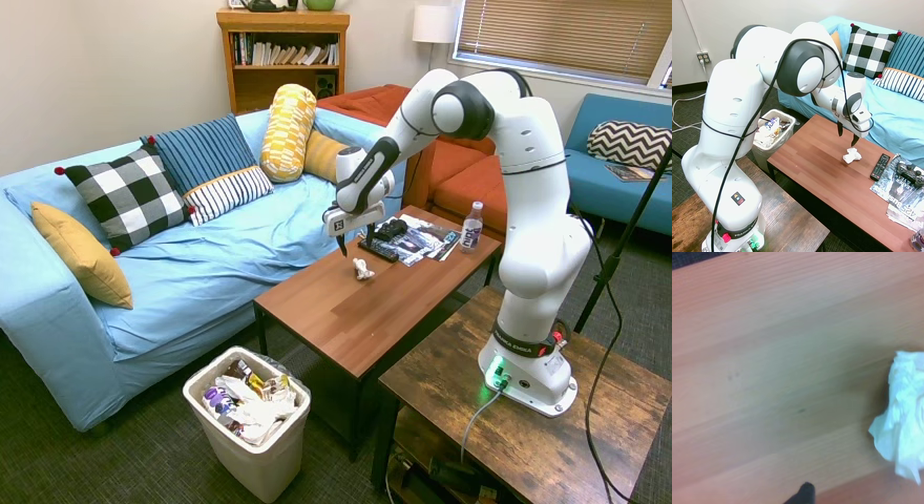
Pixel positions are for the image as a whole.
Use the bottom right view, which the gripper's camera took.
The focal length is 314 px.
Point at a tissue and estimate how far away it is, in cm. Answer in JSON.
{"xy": [913, 414], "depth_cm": 22.3}
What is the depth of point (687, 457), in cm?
23.1
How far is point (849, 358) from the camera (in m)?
0.245
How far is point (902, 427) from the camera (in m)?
0.222
